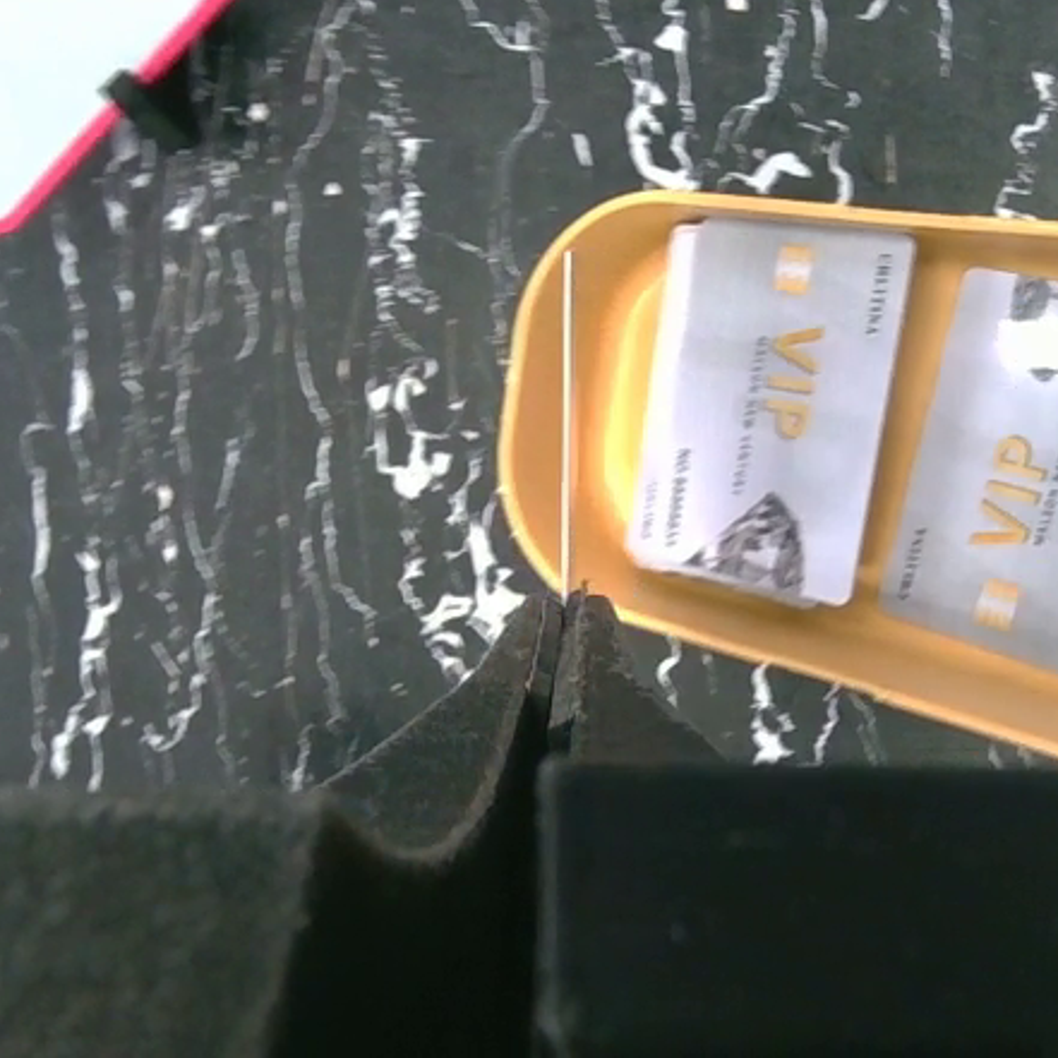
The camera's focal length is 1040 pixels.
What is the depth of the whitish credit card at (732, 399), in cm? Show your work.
Physical size ≈ 5.7 cm
Opposite edges: (653, 387), (880, 422)
Size in pixels = √((880 - 653)² + (422 - 387)²) = 230 px
Depth = focal length × physical size / size in pixels = 1040 × 5.7 / 230 = 25.8 cm
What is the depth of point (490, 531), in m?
0.328
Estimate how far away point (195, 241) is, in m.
0.394
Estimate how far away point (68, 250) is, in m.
0.439
